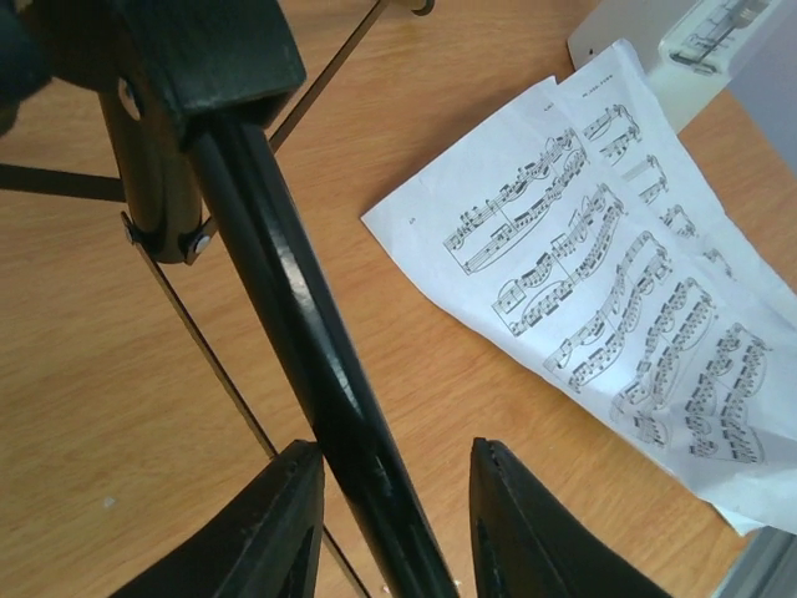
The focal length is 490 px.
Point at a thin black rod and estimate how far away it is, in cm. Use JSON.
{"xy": [247, 198], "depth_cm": 7.5}
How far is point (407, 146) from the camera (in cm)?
31.2
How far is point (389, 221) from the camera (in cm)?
27.3
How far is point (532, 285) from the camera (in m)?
0.29
